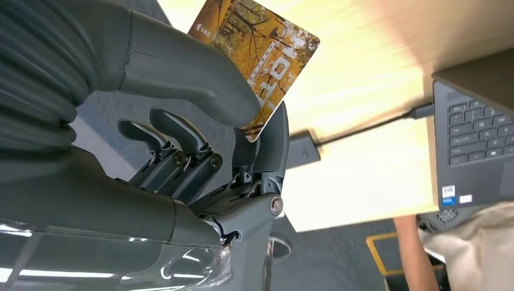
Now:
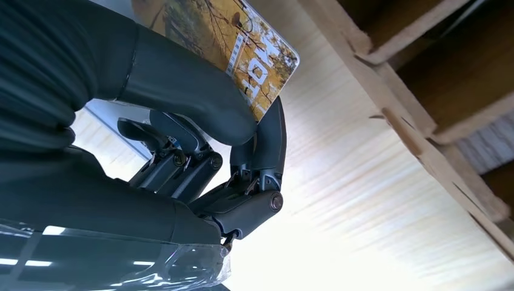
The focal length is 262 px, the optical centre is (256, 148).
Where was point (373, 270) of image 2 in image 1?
[318, 72]
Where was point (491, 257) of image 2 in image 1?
[403, 75]
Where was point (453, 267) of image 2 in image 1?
[376, 80]
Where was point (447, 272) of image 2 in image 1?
[370, 84]
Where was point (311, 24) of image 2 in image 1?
out of view
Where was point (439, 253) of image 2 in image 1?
[370, 64]
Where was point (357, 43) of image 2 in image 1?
out of view
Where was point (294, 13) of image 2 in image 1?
out of view
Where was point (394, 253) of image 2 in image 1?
[338, 57]
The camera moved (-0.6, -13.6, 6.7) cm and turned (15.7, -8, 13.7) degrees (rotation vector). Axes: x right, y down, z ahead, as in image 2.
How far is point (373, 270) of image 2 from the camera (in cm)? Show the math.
Match in image 1: (318, 72)
Lens distortion: small
Without the rotation = (318, 72) rotated by (-15.7, 8, -13.7) degrees = (343, 127)
Disparity in y = 127 − 270 = -143 px
Pixels from centre = 127 − 148 = -21 px
Depth = (focal length × move down − pixels from centre × move ahead) ÷ disparity = (262 × (-13.6) − (-21) × 6.7) ÷ (-143) = (-3563.2 − (-140.7)) ÷ (-143) = -3422.5 ÷ (-143) = 23.9 cm
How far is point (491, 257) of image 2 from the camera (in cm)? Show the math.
Match in image 1: (403, 75)
Lens distortion: small
Without the rotation = (403, 75) rotated by (-15.7, 8, -13.7) degrees = (430, 107)
Disparity in y = 107 − 257 = -150 px
Pixels from centre = 107 − 148 = -41 px
Depth = (focal length × move down − pixels from centre × move ahead) ÷ disparity = (262 × (-13.6) − (-41) × 6.7) ÷ (-150) = (-3563.2 − (-274.7)) ÷ (-150) = -3288.5 ÷ (-150) = 21.9 cm
